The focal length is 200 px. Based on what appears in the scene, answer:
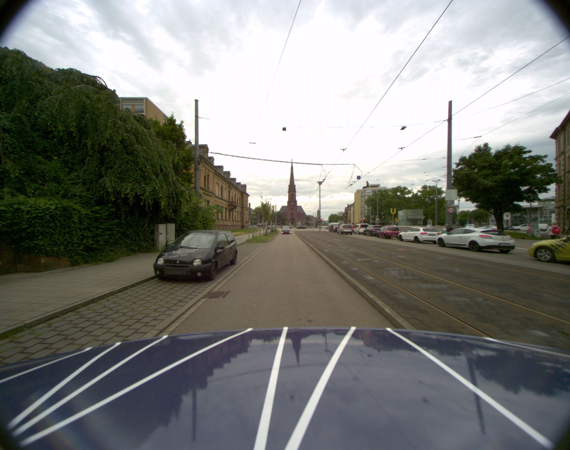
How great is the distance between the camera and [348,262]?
27.7 feet

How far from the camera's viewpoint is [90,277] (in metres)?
5.80

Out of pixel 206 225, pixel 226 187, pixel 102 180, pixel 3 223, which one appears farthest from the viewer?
pixel 226 187

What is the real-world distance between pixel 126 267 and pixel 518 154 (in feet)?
124

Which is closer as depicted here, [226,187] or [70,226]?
[70,226]

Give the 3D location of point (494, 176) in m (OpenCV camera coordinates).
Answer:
(26.64, -6.51, 25.61)

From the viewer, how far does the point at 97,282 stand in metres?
5.42

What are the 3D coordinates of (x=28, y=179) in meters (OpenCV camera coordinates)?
(-8.49, -1.58, 6.59)

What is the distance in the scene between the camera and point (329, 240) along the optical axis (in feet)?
63.8

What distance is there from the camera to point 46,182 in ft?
22.1

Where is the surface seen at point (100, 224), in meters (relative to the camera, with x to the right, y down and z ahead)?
(-6.72, -0.10, 7.25)

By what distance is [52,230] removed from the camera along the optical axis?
5.78m

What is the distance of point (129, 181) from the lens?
7.83 m

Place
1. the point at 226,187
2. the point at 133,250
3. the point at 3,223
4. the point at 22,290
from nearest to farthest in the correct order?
the point at 22,290 → the point at 3,223 → the point at 133,250 → the point at 226,187

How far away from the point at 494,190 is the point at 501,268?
22.4m

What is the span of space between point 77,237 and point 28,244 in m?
1.06

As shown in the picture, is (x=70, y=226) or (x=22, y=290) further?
(x=70, y=226)

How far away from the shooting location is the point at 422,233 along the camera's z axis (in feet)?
55.3

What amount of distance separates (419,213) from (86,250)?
138ft

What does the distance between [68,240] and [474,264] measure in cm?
1434

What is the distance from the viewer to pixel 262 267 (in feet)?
26.6

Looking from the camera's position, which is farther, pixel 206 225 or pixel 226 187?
pixel 226 187

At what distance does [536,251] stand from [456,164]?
84.9 ft
